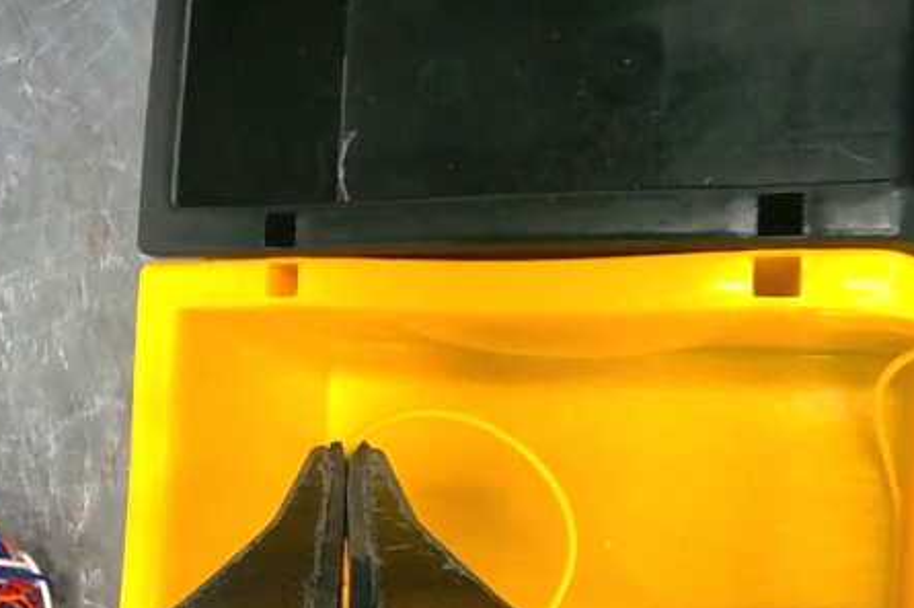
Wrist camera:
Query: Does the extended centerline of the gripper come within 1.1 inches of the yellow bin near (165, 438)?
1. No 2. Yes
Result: 1.
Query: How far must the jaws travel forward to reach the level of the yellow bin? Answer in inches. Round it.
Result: 1 inch
